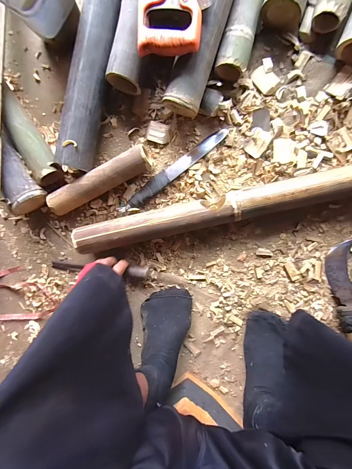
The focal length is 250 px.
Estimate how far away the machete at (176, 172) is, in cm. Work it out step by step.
Edges: (121, 213), (225, 128)
Real span ≈ 28.8 cm
Span in the image = √((225 − 121)² + (213 − 128)²) = 134 px
Depth = focal length × real span / span in the image = 250 × 28.8 / 134 = 53.7 cm
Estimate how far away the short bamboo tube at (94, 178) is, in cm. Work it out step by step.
Edges: (50, 209), (146, 155)
Real span ≈ 24.1 cm
Span in the image = √((146 − 50)² + (209 − 155)²) = 110 px
Depth = focal length × real span / span in the image = 250 × 24.1 / 110 = 54.8 cm
